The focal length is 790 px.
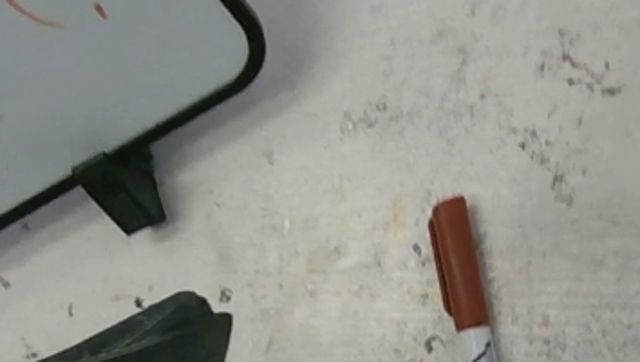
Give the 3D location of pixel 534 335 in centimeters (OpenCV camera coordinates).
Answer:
(6.7, 4.8, 23.6)

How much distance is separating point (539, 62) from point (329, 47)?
0.254 feet

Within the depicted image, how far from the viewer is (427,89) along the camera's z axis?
10.65 inches

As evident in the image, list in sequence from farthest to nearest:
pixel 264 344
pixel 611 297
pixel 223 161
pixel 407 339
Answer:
pixel 223 161, pixel 264 344, pixel 407 339, pixel 611 297

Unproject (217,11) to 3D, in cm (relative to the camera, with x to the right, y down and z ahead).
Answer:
(-3.1, -5.3, 25.8)

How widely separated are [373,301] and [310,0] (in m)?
0.115

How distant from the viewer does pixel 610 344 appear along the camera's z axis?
0.736ft

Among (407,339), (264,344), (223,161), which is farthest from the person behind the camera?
(223,161)

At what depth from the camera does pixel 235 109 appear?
0.985ft

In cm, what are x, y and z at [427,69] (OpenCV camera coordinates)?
(3.8, -3.9, 27.2)

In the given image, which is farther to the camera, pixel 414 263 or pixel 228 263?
pixel 228 263

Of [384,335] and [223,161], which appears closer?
[384,335]

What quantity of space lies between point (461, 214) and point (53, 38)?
136mm

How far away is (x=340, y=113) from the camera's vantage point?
11.11 inches

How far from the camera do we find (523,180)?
24.8 cm

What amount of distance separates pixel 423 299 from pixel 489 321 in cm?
2.3

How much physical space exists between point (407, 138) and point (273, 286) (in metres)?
0.069

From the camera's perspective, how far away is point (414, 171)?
265 millimetres

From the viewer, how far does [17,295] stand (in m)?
0.321

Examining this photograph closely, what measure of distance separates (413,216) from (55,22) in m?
0.124

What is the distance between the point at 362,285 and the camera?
0.263m

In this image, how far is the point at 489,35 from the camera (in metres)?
0.266

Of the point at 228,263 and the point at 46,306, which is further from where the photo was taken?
the point at 46,306
